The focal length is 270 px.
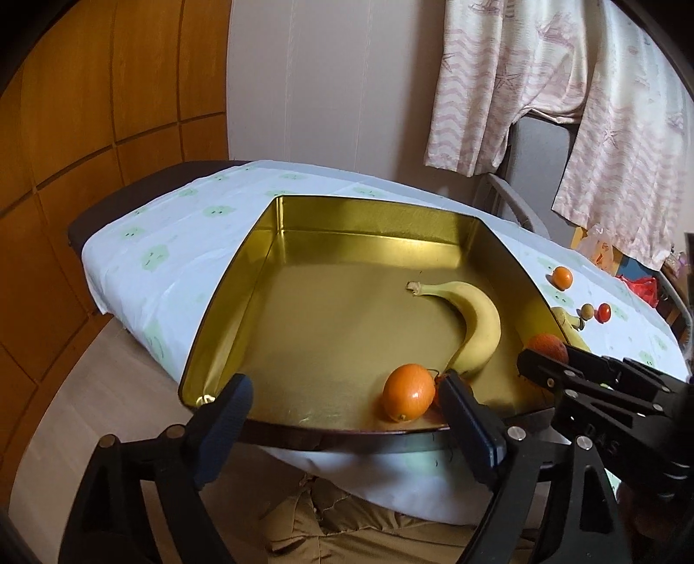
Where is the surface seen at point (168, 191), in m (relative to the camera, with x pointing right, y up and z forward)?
(-0.437, 0.279, 0.517)

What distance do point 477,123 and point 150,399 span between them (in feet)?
5.08

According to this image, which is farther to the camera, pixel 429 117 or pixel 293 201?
pixel 429 117

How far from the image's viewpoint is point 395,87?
92.3cm

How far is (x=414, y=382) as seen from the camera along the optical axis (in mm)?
156

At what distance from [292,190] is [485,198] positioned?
1.02 m

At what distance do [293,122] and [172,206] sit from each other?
3.459 feet

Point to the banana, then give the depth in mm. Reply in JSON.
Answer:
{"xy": [473, 330], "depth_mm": 211}

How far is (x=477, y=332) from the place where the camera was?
203 millimetres

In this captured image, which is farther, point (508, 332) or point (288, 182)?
point (288, 182)

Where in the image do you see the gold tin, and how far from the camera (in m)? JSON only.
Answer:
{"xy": [269, 234], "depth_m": 0.297}

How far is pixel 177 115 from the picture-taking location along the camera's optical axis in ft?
2.75

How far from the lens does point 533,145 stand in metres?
0.72

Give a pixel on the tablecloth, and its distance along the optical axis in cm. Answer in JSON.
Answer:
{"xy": [143, 269], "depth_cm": 27.4}

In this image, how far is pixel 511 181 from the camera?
82.8 centimetres

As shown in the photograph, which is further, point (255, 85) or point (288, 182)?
point (255, 85)

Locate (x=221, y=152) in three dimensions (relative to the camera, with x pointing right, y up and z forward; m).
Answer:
(-0.728, 0.894, 1.281)

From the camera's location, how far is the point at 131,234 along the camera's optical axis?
1.146 ft

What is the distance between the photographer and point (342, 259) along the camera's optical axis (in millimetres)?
304

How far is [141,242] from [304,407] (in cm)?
37.6
